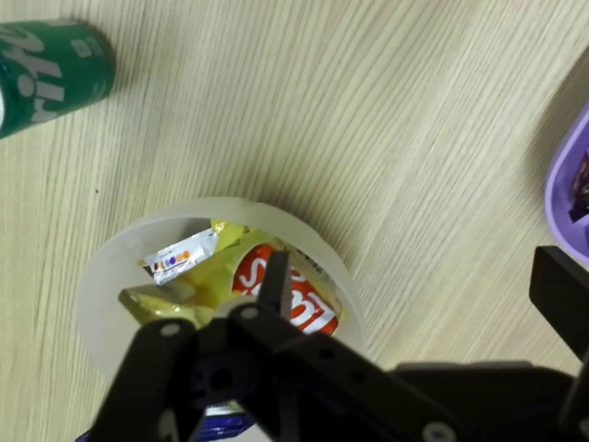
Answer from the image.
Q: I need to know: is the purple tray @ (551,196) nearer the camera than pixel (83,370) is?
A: Yes.
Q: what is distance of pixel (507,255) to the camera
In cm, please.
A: Around 33.2 cm.
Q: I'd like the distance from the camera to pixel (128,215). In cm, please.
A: Around 38.1 cm.
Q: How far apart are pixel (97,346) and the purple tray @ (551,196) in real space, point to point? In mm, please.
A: Around 342 mm.
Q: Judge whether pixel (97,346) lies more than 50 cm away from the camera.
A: No.
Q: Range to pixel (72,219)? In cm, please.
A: Around 39.4 cm.
